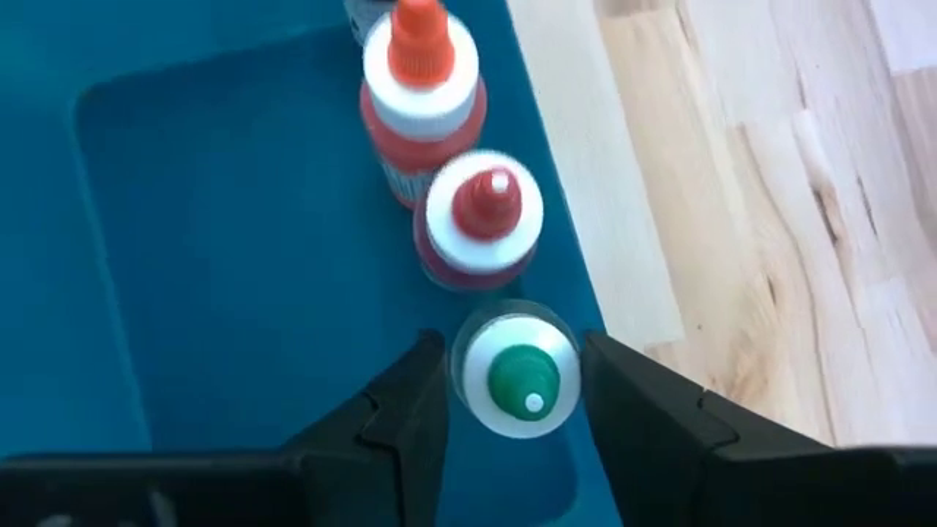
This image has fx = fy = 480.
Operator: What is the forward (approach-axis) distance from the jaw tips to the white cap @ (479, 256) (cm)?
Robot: 0.6
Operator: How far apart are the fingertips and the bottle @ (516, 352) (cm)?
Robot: 1.2
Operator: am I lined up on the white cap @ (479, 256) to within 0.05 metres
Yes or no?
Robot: yes
